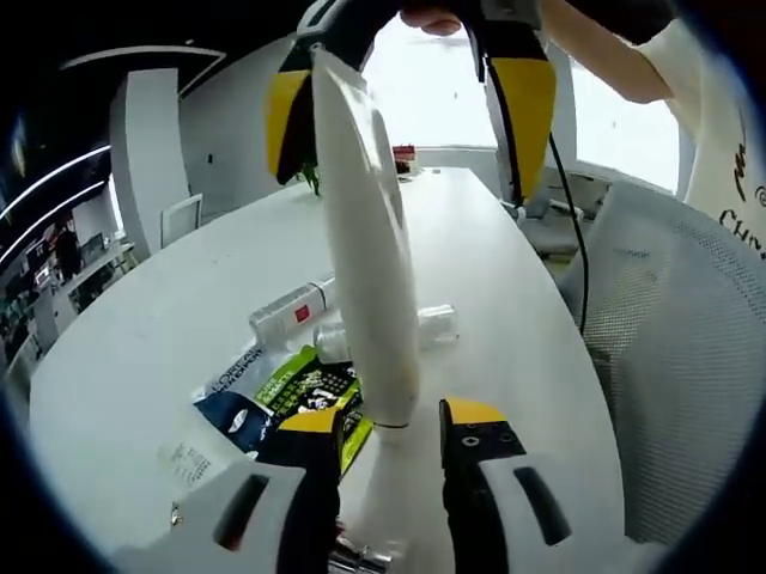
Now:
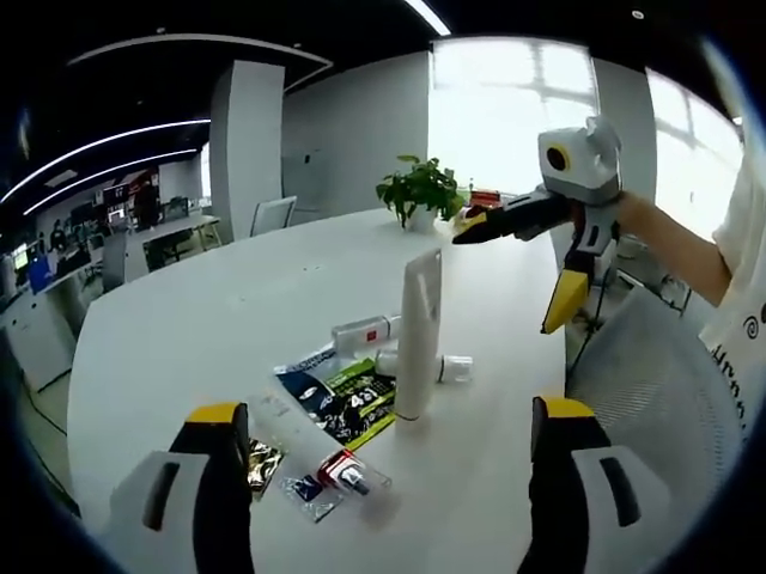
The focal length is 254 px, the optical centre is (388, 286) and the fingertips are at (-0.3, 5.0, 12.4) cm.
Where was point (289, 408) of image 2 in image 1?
[208, 460]
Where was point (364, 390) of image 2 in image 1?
[313, 394]
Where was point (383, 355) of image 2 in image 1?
[324, 335]
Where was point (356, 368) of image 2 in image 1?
[293, 365]
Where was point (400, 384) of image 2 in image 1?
[363, 368]
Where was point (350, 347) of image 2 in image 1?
[277, 337]
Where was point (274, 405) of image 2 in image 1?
[190, 460]
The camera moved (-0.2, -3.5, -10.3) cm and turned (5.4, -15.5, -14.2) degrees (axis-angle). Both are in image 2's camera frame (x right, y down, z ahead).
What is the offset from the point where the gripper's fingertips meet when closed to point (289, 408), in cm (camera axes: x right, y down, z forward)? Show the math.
Same point in image 1: (208, 460)
Lens distortion: too large to triangulate
Depth ≈ 21.2 cm
Right of the camera ≈ -9.7 cm
Down from the camera ≈ 11.9 cm
From the fingertips = (right, down, depth) - fingertips = (-9.7, 11.9, 21.2) - (-0.3, 5.0, 12.4) = (-9.4, 6.9, 8.8) cm
If I closed now, would that point be between the fingertips? no
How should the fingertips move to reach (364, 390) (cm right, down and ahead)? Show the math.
Same point in image 1: (313, 394)
Lens distortion: too large to triangulate
Depth ≈ 28.1 cm
Right of the camera ≈ -2.9 cm
Down from the camera ≈ 12.3 cm
From the fingertips = (right, down, depth) - fingertips = (-2.9, 12.3, 28.1) - (-0.3, 5.0, 12.4) = (-2.6, 7.3, 15.7) cm
If I closed now, would that point be between the fingertips? no
